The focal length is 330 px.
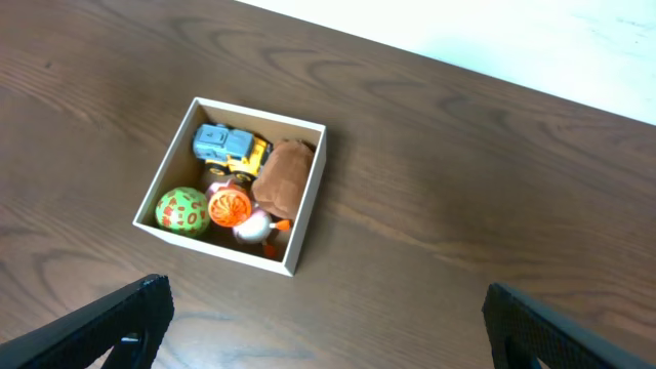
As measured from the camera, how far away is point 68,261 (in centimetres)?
46.6

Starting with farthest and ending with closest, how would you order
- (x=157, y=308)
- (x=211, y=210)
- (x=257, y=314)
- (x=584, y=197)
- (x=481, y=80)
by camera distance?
(x=481, y=80), (x=584, y=197), (x=257, y=314), (x=211, y=210), (x=157, y=308)

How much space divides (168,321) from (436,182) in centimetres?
47.3

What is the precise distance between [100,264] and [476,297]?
52.2 cm

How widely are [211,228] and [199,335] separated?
14.1 centimetres

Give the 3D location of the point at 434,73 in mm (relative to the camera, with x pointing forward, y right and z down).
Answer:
(597, 197, -198)

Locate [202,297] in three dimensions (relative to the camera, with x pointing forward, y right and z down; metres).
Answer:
(0.448, -0.166, 0.155)

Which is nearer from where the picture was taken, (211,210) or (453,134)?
(211,210)

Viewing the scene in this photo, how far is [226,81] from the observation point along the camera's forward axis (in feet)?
1.931

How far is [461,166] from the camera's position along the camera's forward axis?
52.5 cm

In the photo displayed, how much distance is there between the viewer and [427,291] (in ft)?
1.481

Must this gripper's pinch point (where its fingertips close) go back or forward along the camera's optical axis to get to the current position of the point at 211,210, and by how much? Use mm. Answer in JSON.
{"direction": "forward", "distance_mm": 317}

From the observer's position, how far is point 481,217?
492mm

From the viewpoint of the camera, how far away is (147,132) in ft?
1.798

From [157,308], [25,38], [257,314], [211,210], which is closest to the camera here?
[157,308]

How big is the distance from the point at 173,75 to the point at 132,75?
2.94 inches

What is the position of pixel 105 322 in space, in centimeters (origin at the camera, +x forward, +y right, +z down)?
(6.9, -4.6, 2.9)

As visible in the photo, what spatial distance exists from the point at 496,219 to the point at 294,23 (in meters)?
0.505

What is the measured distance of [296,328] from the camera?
17.06 inches

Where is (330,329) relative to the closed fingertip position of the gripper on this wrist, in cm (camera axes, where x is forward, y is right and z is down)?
(33.8, 0.7, 15.6)

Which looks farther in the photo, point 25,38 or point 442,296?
point 25,38

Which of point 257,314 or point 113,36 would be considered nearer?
point 257,314

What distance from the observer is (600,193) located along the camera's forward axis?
0.507 metres

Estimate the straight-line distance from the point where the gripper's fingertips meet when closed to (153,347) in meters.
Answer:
0.047

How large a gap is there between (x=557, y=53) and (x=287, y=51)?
44.4 cm

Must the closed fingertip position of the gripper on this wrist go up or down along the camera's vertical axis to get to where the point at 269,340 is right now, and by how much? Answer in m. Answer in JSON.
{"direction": "down", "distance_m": 0.169}

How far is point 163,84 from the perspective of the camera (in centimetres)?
58.7
